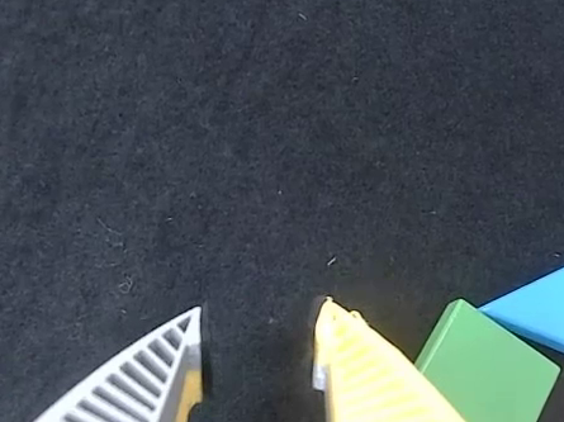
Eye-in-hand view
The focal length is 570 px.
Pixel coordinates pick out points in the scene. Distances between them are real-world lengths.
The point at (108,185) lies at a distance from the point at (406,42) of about 12 cm.
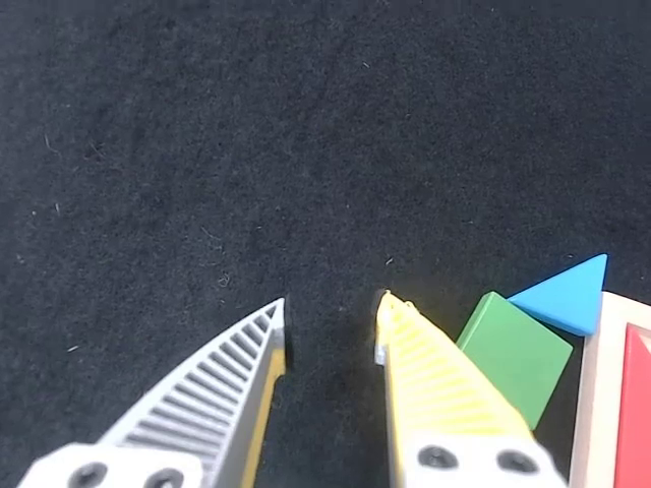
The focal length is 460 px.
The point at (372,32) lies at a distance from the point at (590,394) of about 17 cm.
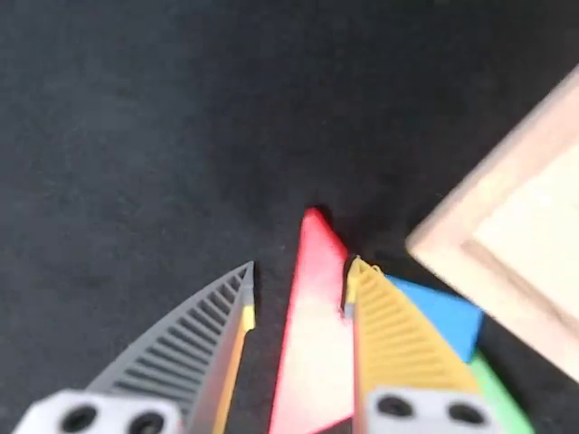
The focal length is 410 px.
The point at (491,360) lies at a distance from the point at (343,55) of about 10 cm.
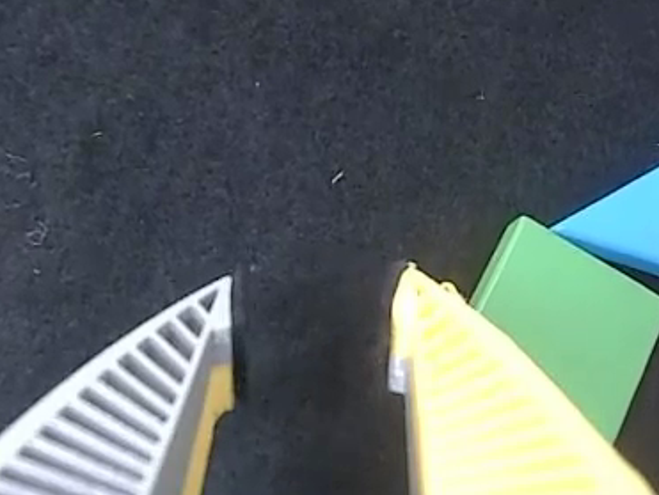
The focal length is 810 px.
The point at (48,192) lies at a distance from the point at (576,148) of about 12 cm.
